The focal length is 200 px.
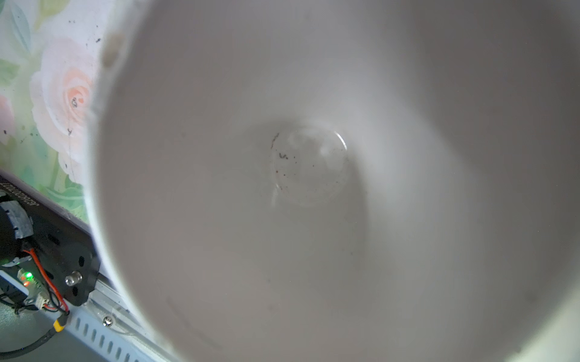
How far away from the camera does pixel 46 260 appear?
7.79 inches

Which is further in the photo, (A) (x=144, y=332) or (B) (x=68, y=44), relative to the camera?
(A) (x=144, y=332)

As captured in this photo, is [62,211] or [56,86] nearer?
[56,86]

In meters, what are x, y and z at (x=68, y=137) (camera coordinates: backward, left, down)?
(-0.179, 0.190, -0.045)

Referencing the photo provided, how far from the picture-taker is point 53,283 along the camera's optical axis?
7.89 inches

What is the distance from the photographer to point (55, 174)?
0.190m

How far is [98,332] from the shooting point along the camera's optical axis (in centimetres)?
21.5

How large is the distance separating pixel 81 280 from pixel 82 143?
121 mm

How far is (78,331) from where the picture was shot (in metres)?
0.221

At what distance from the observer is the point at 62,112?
6.91 inches

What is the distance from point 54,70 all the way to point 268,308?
0.253 metres

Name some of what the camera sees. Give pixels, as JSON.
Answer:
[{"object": "white-inside cup", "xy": [313, 188]}]

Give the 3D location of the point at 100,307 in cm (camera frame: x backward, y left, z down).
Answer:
(-20.7, 18.8, 11.0)

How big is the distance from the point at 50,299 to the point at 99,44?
0.776 ft

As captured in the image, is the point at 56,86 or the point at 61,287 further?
the point at 61,287

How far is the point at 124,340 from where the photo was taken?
20.8 cm

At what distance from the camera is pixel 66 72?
0.550ft

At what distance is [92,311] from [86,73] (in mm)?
215
